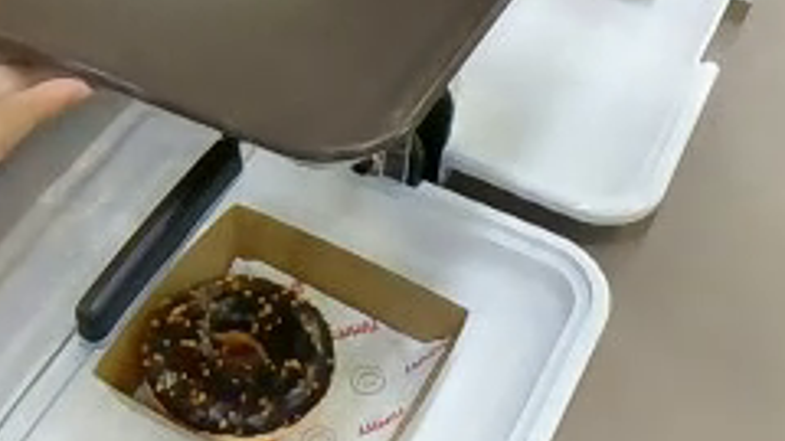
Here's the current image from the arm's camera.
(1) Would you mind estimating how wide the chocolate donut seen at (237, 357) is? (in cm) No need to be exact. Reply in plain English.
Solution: Around 9 centimetres, I'd say.
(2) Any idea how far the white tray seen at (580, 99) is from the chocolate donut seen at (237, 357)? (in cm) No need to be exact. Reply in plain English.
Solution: That's roughly 31 centimetres.
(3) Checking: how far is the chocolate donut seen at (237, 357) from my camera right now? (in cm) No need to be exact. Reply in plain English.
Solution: I'd say 56 centimetres.
